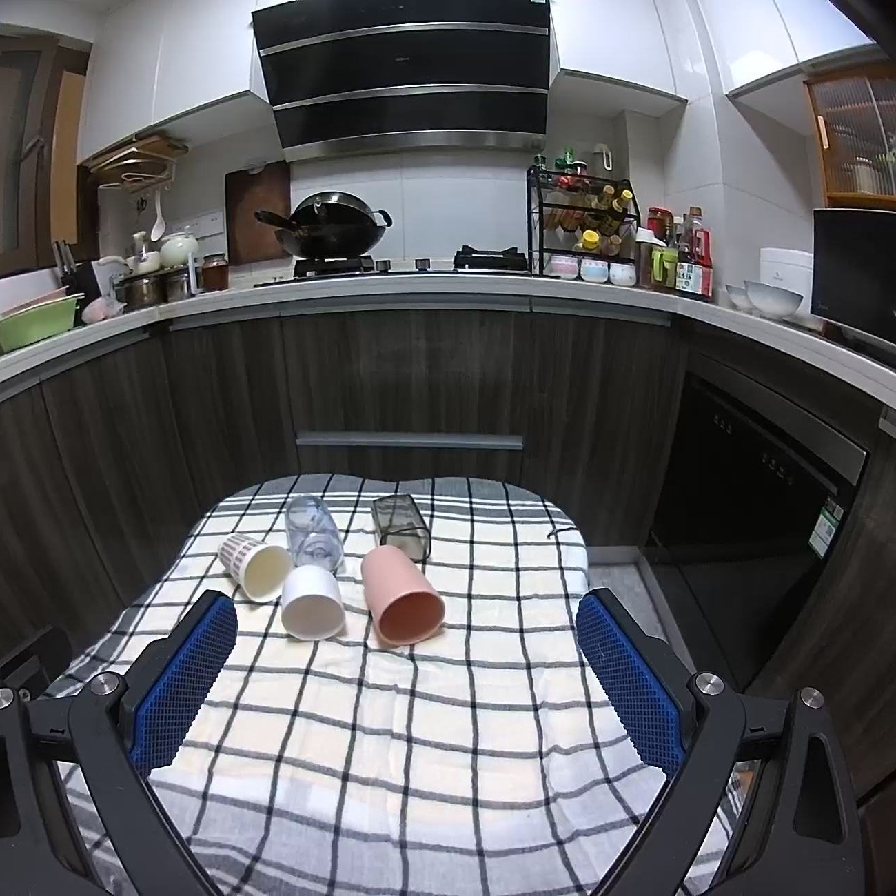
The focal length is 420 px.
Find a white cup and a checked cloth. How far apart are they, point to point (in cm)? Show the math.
White cup: at (312, 602), depth ≈ 41.0 cm
Checked cloth: at (400, 724), depth ≈ 33.6 cm
Offset across the image ≈ 13.2 cm
Depth offset = 41.0 − 33.6 = 7.4 cm
Total distance = √(offset across the image² + depth offset²) = √(13.2² + 7.4²) = 15.1 cm
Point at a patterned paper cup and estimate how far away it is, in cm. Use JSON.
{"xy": [256, 566], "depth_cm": 46.5}
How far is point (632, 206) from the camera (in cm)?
98.6
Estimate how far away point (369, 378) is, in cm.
100.1
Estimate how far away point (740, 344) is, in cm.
59.7
